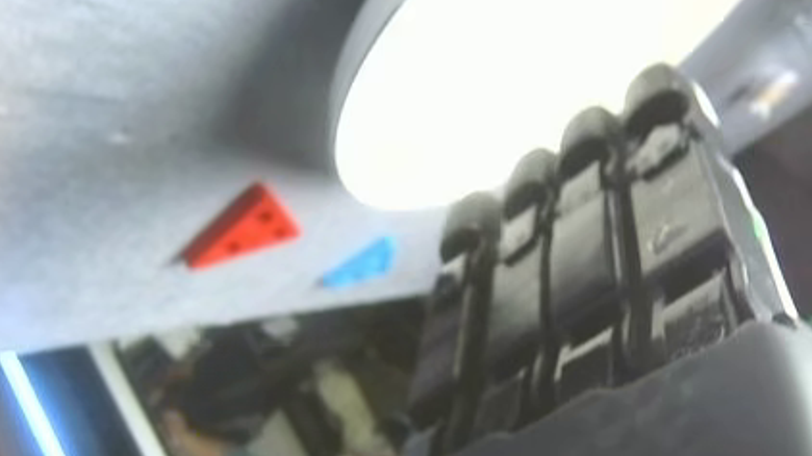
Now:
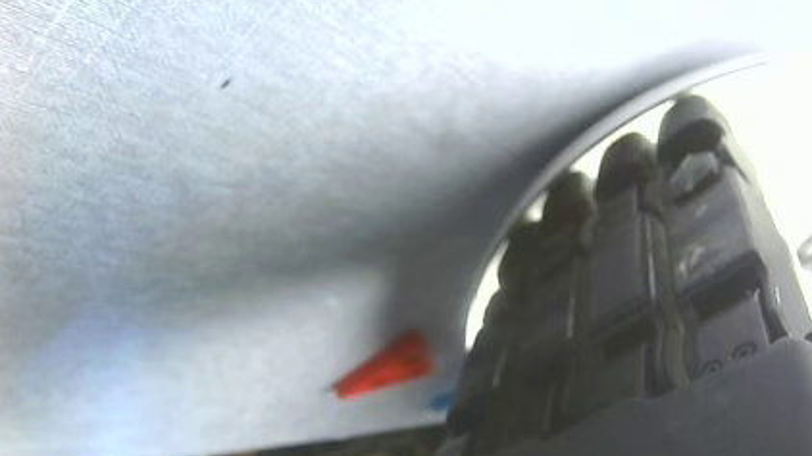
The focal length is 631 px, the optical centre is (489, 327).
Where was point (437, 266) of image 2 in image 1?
[250, 91]
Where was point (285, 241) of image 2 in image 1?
[9, 46]
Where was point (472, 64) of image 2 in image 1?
out of view
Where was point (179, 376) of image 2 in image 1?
out of view
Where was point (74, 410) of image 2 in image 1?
out of view
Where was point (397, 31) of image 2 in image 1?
out of view
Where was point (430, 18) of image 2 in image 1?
out of view
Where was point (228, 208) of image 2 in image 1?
out of view
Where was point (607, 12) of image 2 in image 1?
out of view
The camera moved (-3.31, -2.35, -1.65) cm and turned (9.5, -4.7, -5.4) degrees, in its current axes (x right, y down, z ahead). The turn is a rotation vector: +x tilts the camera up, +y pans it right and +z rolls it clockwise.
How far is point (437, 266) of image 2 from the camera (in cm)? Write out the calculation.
Same point in image 1: (250, 91)
Lens distortion: small
Corrected for the turn = (250, 91) rotated by (-9.5, 4.7, 5.4) degrees = (334, 191)
Shift in x = 334 - 437 = -103 px
Pixels from centre = 334 - 489 = -155 px
Depth = (focal length * move right - pixels from centre * move ahead) / shift = (631 * (-3.31) - (-155) * (-1.65)) / (-103) = (-2088.61 - 255.75) / (-103) = -2344.36 / (-103) = 22.8 cm
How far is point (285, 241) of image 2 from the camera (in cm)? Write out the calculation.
Same point in image 1: (9, 46)
Lens distortion: small
Corrected for the turn = (9, 46) rotated by (-9.5, 4.7, 5.4) degrees = (131, 139)
Shift in x = 131 - 285 = -154 px
Pixels from centre = 131 - 489 = -358 px
Depth = (focal length * move right - pixels from centre * move ahead) / shift = (631 * (-3.31) - (-358) * (-1.65)) / (-154) = (-2088.61 - 590.7) / (-154) = -2679.31 / (-154) = 17.4 cm
